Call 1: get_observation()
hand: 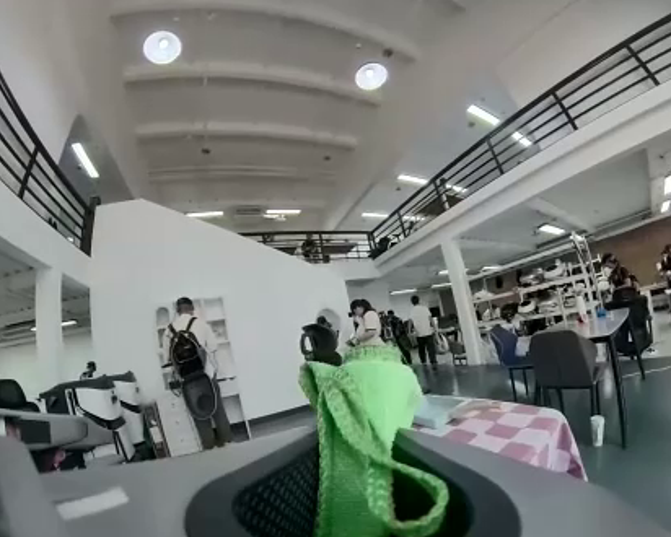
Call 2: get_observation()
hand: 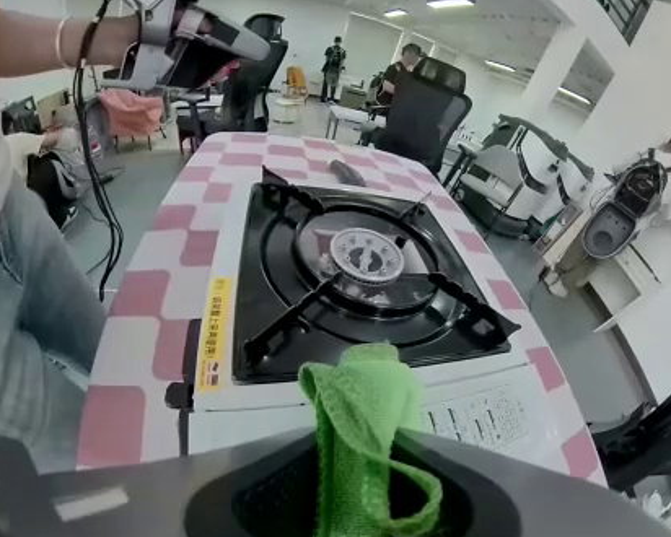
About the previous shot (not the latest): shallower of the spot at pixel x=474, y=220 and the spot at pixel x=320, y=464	The spot at pixel x=320, y=464
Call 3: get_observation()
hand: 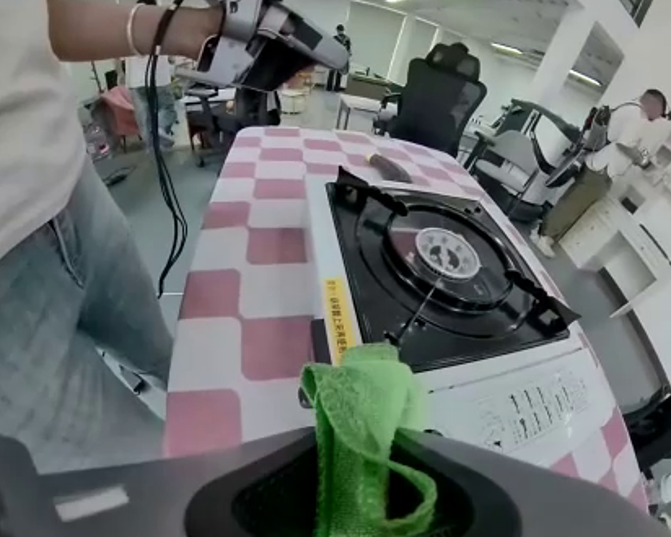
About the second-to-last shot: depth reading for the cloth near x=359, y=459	0.07 metres
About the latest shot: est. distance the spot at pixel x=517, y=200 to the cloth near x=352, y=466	2.54 metres
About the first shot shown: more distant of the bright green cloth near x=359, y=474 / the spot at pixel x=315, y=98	The spot at pixel x=315, y=98
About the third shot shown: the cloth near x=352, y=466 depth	0.07 metres
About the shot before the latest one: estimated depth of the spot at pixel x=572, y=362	1.22 metres
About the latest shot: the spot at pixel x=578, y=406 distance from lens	0.12 metres
